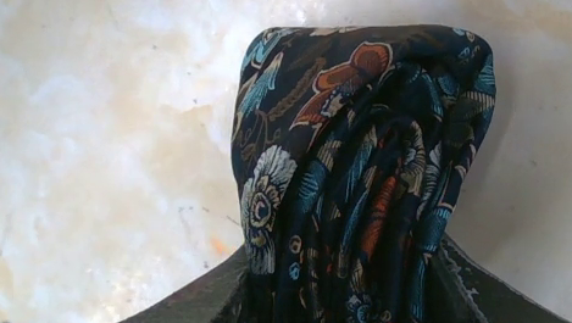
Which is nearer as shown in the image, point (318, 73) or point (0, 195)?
point (318, 73)

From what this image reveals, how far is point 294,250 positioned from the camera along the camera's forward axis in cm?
11.2

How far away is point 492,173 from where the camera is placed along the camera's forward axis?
14.3 centimetres

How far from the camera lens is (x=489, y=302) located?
8.3 centimetres

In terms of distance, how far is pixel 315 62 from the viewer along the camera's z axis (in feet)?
0.402

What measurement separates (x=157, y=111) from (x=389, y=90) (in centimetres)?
10.2

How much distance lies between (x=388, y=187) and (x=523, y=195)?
0.161 ft

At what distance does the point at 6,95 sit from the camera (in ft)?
0.742

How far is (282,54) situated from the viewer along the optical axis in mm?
137

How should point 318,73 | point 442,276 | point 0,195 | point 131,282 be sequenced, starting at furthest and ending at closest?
point 0,195, point 131,282, point 318,73, point 442,276

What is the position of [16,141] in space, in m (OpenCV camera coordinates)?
(-0.105, -0.008, 0.226)

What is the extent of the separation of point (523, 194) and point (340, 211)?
60 millimetres

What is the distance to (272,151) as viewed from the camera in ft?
0.370

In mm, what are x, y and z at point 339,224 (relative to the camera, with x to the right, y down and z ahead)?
(12, 14, 115)

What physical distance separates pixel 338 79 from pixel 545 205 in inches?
2.82

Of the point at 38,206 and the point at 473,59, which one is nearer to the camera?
the point at 473,59

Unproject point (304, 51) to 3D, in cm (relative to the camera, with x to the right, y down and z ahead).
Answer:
(0.5, -2.7, 13.0)

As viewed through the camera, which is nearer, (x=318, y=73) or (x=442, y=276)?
(x=442, y=276)

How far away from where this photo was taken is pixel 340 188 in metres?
0.114

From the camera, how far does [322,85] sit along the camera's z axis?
11.5 centimetres

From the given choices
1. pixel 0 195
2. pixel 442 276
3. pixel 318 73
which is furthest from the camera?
pixel 0 195

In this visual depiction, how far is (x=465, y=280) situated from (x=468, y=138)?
0.042m

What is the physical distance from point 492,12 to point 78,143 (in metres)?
0.156
